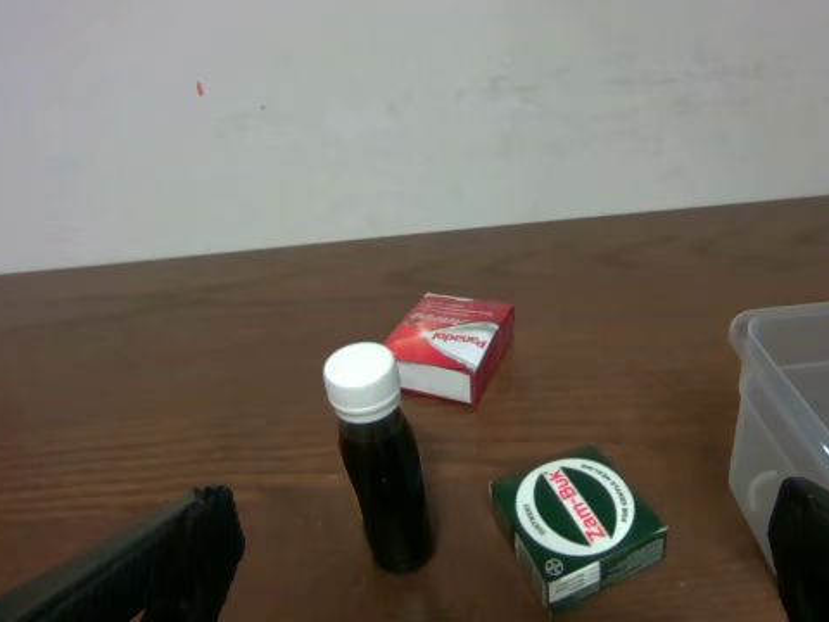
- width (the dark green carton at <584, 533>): 6.1 cm
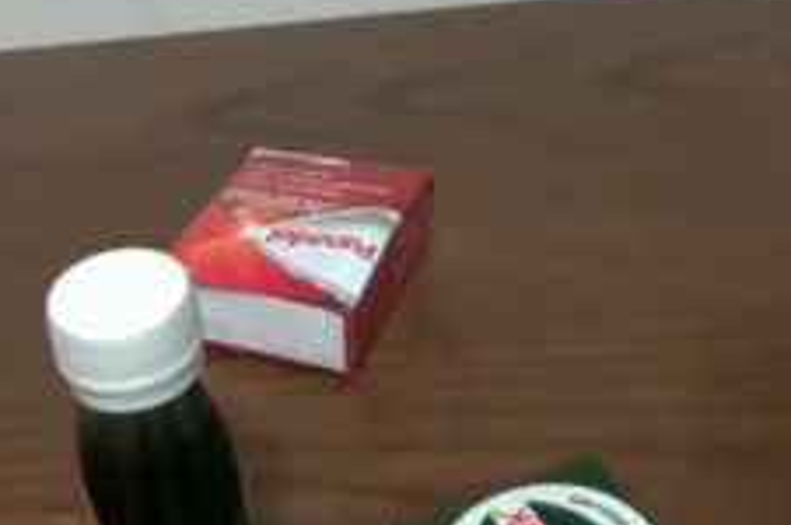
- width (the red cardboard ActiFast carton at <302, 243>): 7.8 cm
